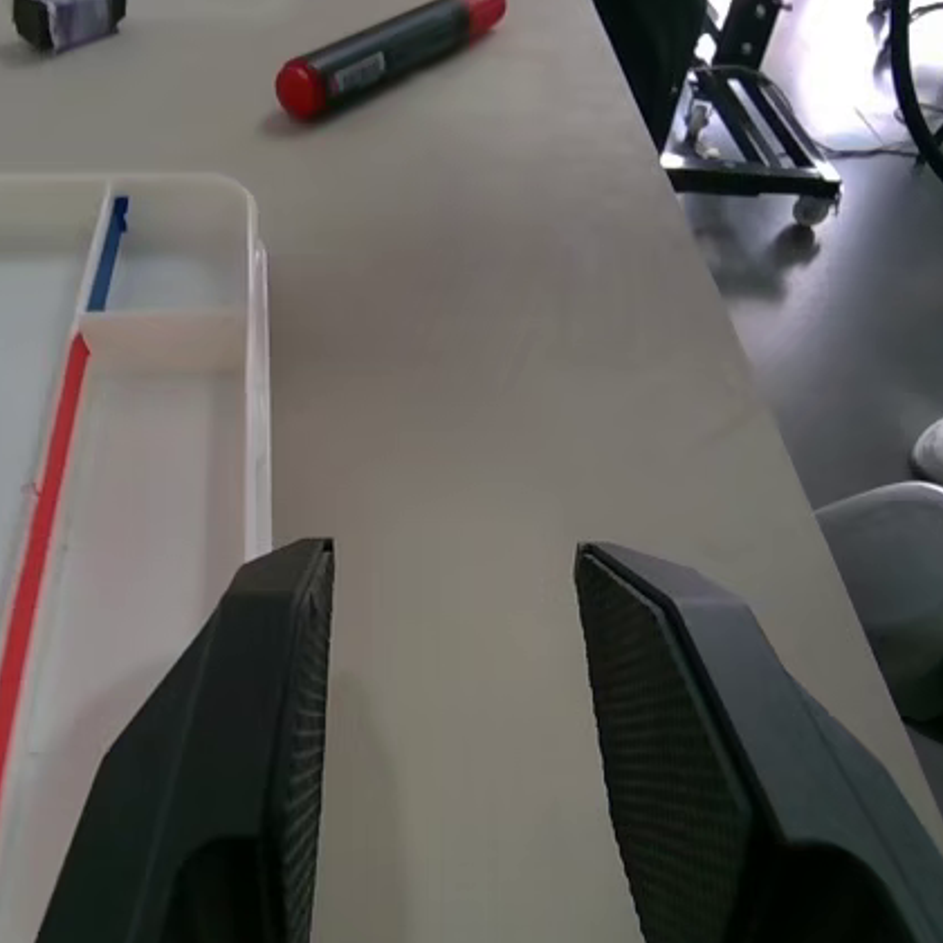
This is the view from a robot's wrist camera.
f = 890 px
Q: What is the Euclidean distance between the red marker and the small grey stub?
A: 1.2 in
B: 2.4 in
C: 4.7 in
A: C
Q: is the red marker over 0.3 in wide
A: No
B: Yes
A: B
